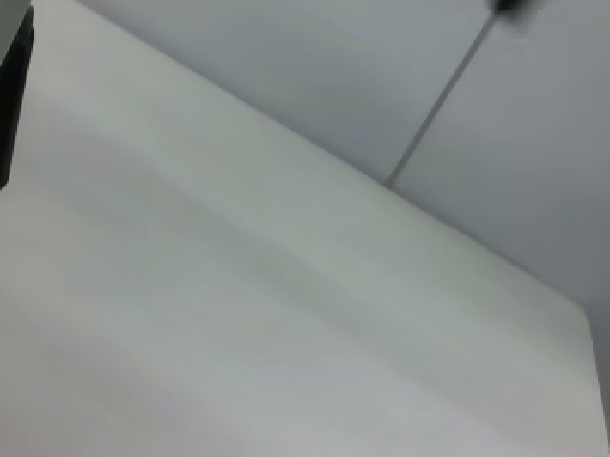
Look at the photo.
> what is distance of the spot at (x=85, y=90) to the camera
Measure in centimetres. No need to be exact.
73 centimetres
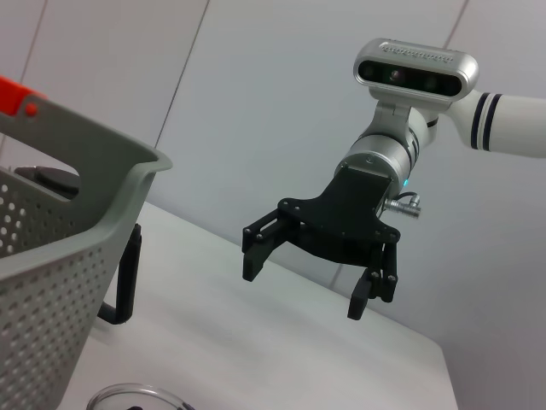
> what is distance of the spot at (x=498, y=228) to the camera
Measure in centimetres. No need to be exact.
82 centimetres
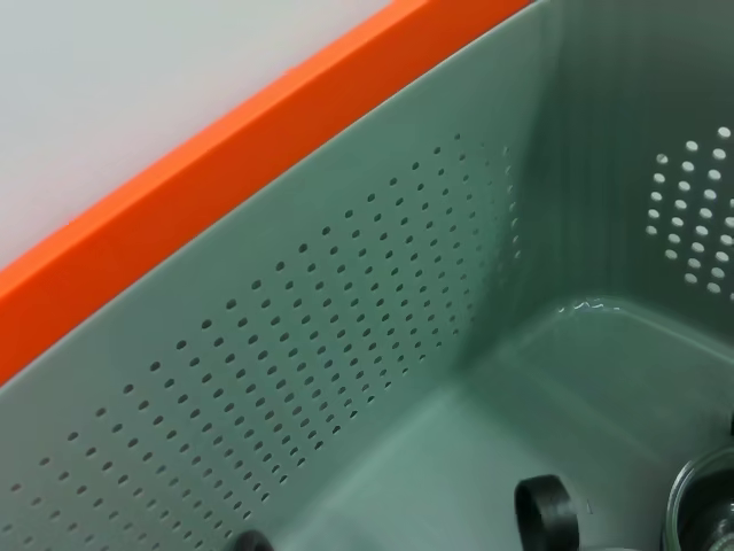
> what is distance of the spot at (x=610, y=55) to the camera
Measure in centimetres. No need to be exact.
25 centimetres
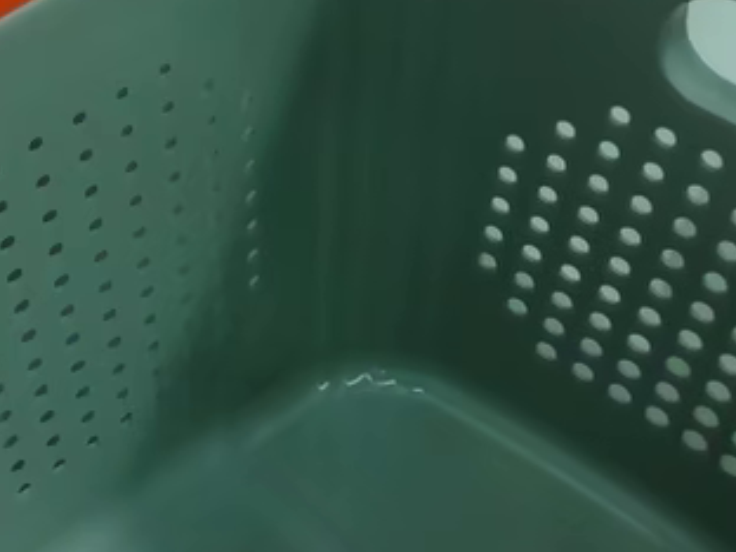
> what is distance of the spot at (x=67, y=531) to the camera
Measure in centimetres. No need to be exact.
36 centimetres
